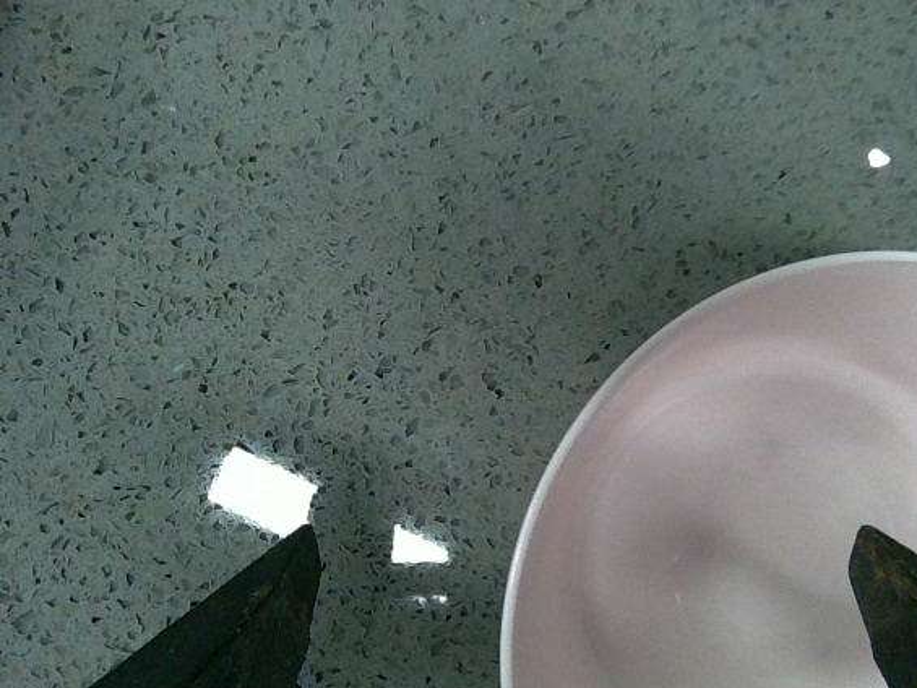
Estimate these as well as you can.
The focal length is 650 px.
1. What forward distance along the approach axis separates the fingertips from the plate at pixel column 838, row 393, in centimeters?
4.2 cm.
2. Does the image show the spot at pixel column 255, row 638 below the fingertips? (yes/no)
Yes.
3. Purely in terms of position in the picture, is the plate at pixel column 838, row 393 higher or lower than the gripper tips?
Higher.
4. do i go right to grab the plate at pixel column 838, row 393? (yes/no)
yes
